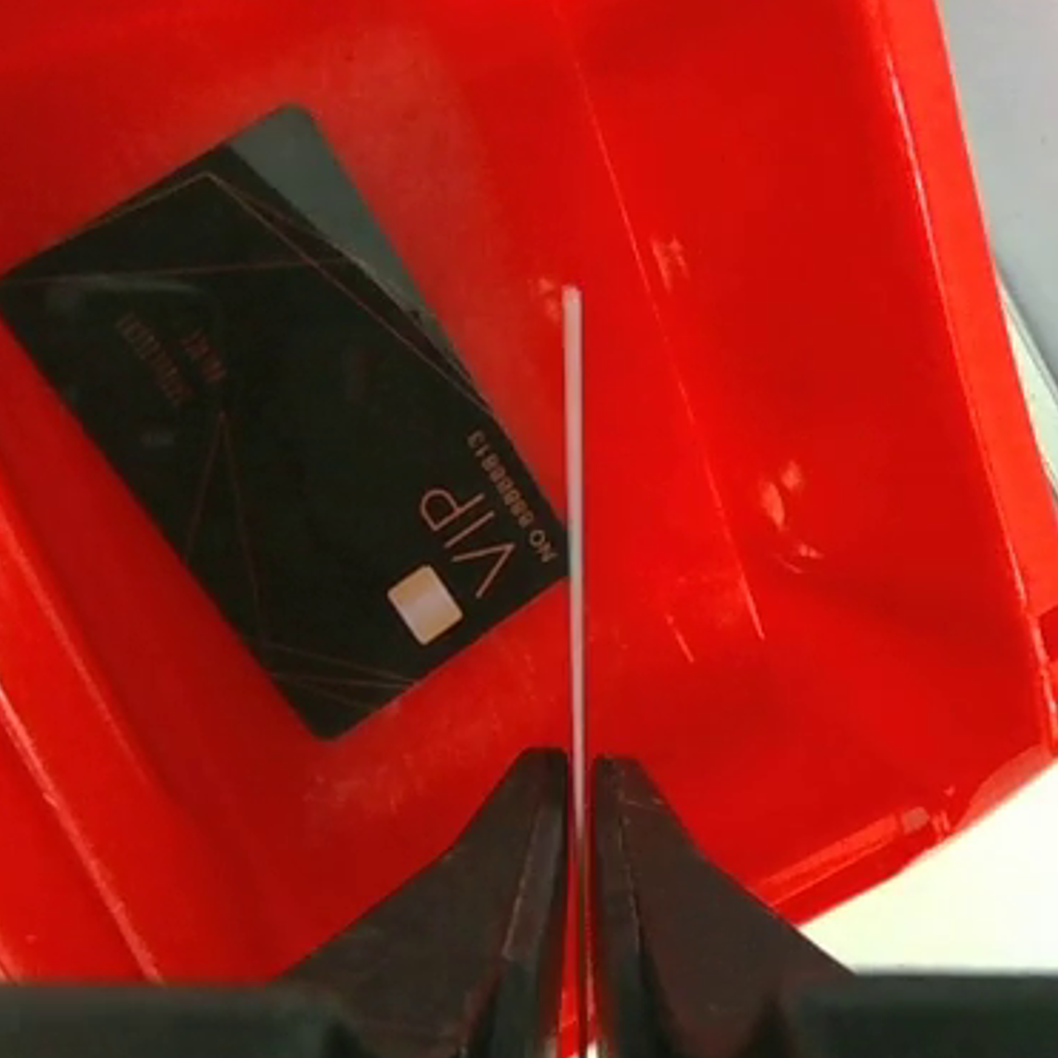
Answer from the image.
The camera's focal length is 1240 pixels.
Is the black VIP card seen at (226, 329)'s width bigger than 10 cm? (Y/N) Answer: N
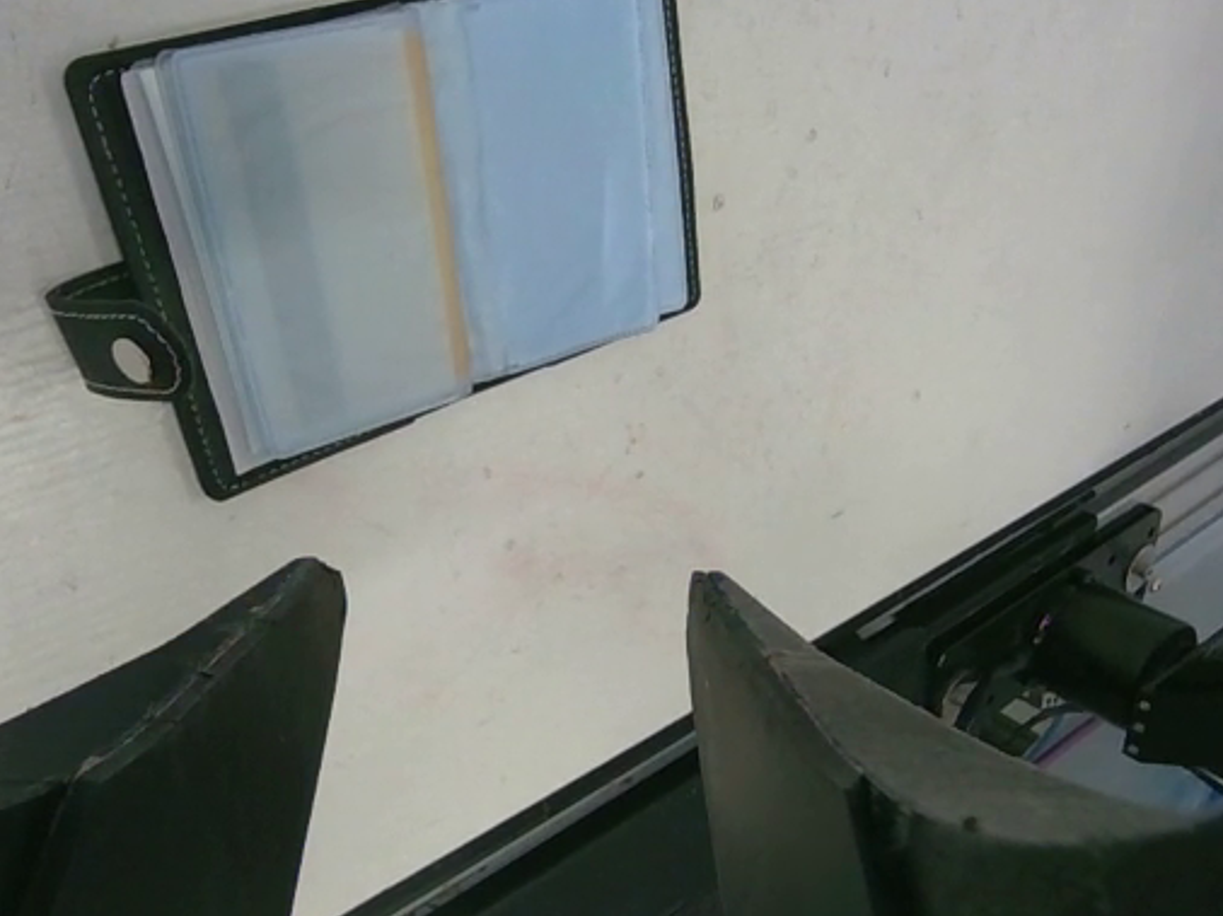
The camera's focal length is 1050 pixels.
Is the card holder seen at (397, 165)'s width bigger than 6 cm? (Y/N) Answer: Y
